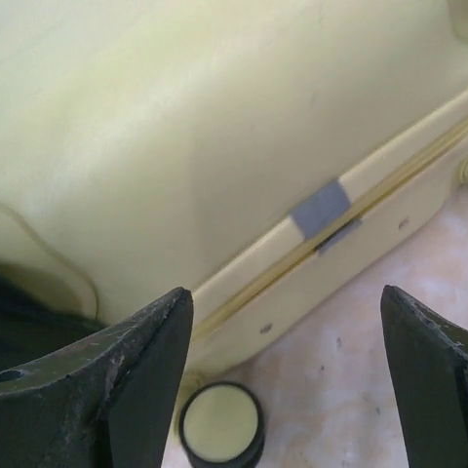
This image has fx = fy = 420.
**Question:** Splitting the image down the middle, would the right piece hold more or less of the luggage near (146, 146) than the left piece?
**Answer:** less

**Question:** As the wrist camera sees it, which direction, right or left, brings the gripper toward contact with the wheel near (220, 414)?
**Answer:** left

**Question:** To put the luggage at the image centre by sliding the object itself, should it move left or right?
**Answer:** right

